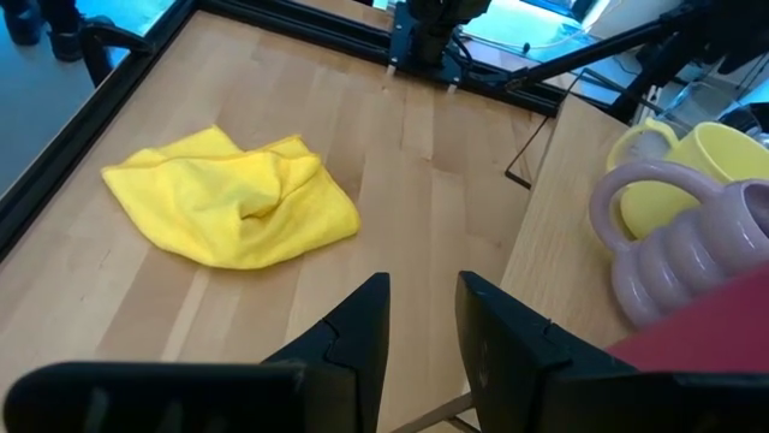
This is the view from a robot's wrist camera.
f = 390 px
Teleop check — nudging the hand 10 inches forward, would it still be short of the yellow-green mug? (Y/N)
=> N
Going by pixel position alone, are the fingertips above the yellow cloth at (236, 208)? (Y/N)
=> N
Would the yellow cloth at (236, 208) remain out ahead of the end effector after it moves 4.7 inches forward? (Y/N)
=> Y
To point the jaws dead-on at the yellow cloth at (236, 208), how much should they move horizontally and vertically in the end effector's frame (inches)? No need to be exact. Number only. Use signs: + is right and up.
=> -6, -2
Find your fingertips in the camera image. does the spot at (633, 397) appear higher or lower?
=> lower
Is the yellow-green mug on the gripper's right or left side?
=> right
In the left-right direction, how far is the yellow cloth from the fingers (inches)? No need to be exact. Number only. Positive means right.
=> -6
